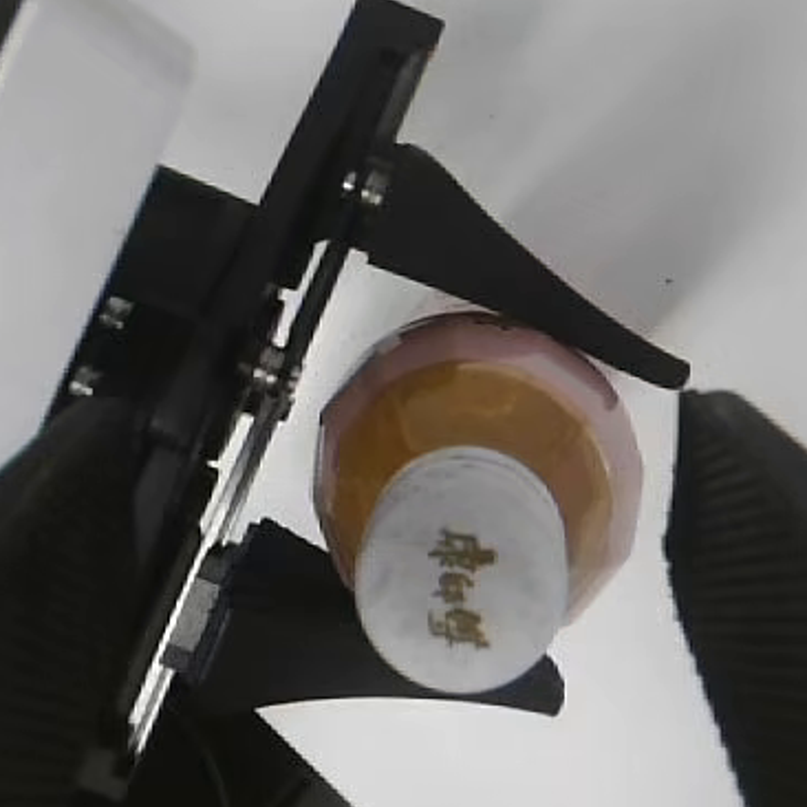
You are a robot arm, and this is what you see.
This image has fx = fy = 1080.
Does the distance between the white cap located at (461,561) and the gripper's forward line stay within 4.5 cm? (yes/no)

Yes

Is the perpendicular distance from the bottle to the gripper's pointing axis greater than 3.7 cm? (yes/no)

No

